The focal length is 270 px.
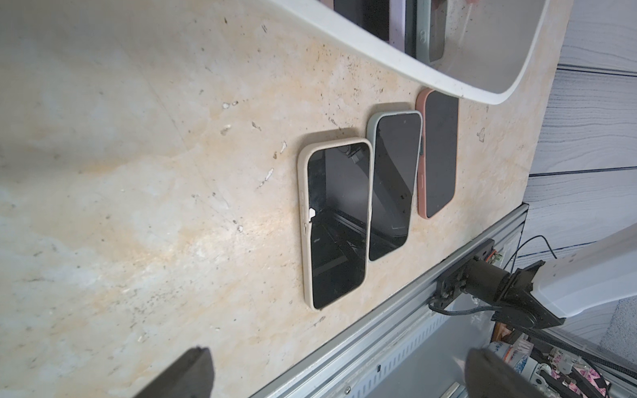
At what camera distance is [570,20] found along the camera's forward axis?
510 millimetres

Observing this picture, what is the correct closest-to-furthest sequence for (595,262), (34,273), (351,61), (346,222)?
(34,273) < (351,61) < (346,222) < (595,262)

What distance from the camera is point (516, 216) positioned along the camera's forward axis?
60.1 cm

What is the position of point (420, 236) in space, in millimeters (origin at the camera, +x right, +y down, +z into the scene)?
(139, 48, 364)

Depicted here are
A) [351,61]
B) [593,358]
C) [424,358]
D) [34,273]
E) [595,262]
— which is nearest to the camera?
[34,273]

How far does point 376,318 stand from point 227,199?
0.252 meters

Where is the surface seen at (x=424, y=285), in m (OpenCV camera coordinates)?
(0.161, 0.122, 0.403)

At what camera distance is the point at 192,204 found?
0.174 meters

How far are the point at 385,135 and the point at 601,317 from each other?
704mm

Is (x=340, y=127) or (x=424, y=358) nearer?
(x=340, y=127)

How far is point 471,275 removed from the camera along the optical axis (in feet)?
1.503

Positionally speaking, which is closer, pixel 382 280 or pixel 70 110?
pixel 70 110

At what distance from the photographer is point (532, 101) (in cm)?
48.5

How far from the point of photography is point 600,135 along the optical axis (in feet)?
1.703

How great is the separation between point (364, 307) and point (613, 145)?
0.597 meters

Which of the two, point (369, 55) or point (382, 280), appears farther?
point (382, 280)

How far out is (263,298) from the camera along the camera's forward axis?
0.748ft

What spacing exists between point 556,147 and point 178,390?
2.504 ft

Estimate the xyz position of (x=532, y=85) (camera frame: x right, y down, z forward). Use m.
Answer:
(0.375, -0.187, 0.462)

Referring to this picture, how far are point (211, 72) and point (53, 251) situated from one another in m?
0.118

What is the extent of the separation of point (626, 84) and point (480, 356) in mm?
701

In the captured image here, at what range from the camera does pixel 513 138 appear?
1.558 feet

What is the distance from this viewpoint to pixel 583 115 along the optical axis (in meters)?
0.531
